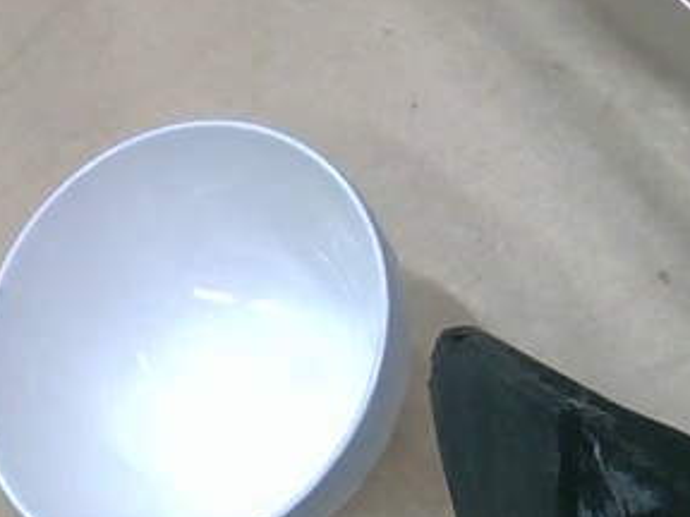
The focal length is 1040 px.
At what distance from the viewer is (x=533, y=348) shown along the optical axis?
29.4 cm

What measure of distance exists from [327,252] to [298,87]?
76 mm

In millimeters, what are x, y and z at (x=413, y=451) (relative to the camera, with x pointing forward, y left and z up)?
(294, -17, -52)

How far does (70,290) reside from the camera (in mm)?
294

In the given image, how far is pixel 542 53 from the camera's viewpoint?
0.325 m

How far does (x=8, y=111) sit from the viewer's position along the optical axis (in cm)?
39.8

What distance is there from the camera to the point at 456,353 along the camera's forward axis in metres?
0.146

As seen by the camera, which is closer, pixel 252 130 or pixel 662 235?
pixel 252 130

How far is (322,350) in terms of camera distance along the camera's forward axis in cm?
31.3

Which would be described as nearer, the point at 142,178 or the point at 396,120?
the point at 142,178

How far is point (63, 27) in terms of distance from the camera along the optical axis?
40.3cm

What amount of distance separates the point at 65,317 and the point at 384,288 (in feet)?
0.339

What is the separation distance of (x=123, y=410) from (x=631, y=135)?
16.5 cm

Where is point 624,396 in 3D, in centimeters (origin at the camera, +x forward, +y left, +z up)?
(28.2, -6.8, -3.5)

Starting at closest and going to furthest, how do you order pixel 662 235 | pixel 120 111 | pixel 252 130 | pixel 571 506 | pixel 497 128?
pixel 571 506 < pixel 252 130 < pixel 662 235 < pixel 497 128 < pixel 120 111

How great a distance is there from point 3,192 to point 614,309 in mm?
222

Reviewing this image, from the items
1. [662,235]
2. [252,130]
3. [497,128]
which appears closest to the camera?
[252,130]

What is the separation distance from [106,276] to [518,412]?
19.7cm

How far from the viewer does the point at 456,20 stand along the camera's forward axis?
1.113 feet

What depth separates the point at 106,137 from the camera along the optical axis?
0.374m

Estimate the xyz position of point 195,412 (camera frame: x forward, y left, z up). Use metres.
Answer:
(0.320, 0.047, -0.048)

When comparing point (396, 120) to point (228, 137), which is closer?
point (228, 137)

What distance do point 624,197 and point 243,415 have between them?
0.404 ft
